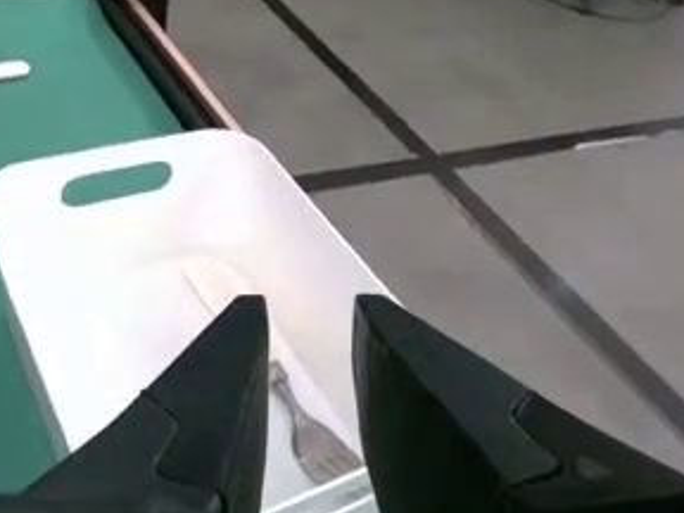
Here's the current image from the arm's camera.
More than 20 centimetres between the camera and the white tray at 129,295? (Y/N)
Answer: Y
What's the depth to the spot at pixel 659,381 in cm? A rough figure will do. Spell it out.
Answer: one hundred sixty-six centimetres
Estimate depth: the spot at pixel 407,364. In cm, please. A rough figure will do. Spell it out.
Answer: nine centimetres
